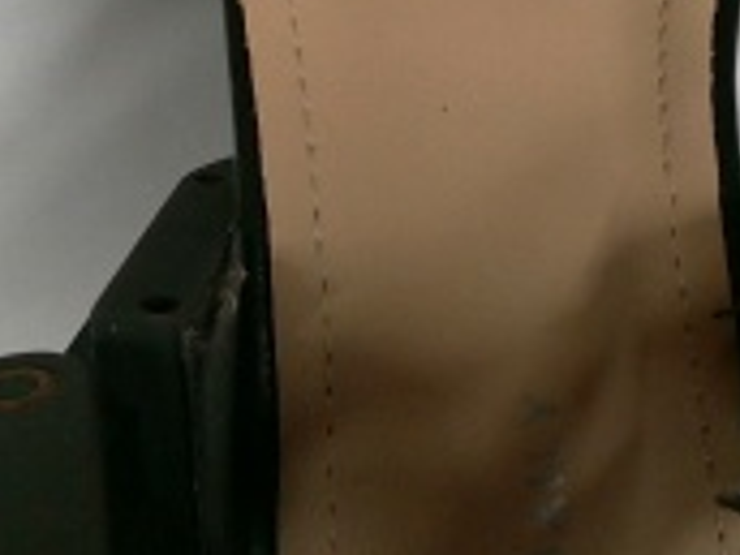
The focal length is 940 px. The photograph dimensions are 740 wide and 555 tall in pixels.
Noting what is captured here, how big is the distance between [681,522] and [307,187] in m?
0.041

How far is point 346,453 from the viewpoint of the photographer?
3.00 inches

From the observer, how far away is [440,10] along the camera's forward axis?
0.074m

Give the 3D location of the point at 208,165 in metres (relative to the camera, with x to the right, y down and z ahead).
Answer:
(-0.020, -0.014, 0.119)

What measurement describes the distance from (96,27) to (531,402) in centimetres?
7.7

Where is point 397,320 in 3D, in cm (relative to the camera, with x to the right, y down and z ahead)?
(0.2, 0.3, 7.6)

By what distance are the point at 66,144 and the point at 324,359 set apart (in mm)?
65

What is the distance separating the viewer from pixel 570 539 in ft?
0.250

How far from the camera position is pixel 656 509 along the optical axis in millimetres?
76

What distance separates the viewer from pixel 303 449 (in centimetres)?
7.6

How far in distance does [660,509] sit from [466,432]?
0.017 m

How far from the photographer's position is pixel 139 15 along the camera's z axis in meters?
0.119

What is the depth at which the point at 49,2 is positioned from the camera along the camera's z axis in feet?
0.386

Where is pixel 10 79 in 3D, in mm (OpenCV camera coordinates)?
(-46, -26, 121)

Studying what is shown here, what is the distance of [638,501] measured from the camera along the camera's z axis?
7.6 cm

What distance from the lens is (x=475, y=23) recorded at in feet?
0.243
